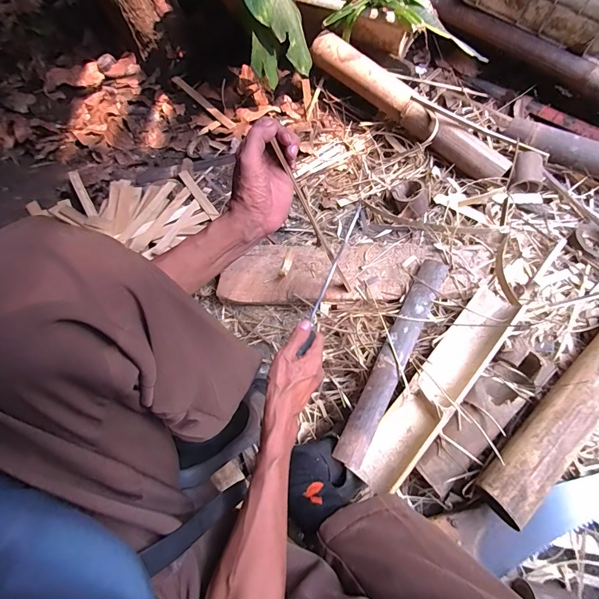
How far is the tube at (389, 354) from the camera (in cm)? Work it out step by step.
Edges: (438, 261), (344, 464)
Actual size ≈ 39.7 cm
Size in pixels = √((438 - 344)² + (464 - 261)²) = 224 px
Focal length ≈ 350 px
Depth = focal length · actual size / size in pixels = 350 · 39.7 / 224 = 62.0 cm
